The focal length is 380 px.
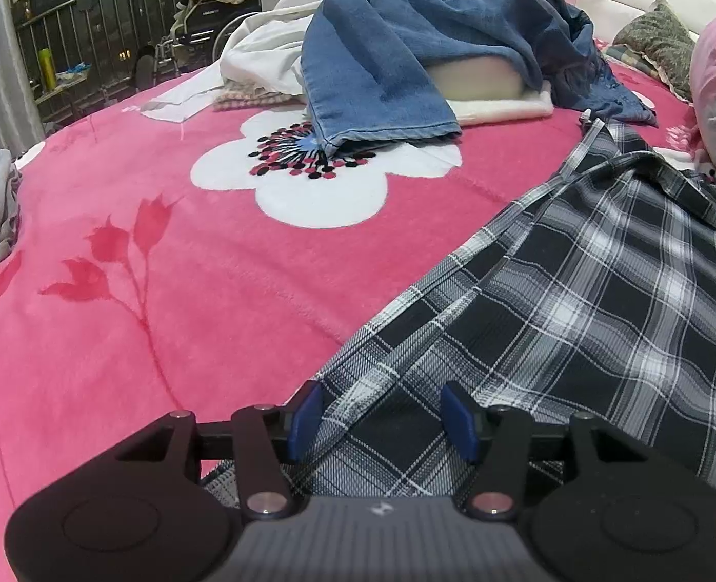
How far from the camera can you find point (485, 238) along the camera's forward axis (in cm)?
21.6

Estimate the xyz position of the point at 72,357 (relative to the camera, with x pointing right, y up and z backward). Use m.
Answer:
(-0.171, -0.038, -0.179)

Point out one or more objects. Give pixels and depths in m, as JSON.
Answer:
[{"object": "bed", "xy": [172, 284], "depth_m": 0.217}]

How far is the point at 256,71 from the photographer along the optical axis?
39.4 cm

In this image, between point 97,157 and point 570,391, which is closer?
point 570,391

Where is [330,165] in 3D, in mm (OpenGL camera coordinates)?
(-23, 102, -300)

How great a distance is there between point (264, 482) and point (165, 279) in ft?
0.62

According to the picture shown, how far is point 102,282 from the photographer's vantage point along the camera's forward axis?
223 millimetres

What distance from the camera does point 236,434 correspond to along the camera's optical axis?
8.7 cm

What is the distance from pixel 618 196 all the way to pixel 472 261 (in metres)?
0.16

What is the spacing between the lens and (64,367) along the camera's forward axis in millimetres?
175

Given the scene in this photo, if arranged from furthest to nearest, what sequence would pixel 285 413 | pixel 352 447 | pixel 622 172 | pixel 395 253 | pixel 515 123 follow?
pixel 515 123 → pixel 622 172 → pixel 395 253 → pixel 352 447 → pixel 285 413

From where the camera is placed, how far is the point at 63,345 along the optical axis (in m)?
0.19

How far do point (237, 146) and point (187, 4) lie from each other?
194.8 centimetres

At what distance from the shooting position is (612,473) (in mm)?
57

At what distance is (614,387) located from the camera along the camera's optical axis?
14.5 centimetres

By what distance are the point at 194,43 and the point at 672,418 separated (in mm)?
2247

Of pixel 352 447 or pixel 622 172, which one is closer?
pixel 352 447
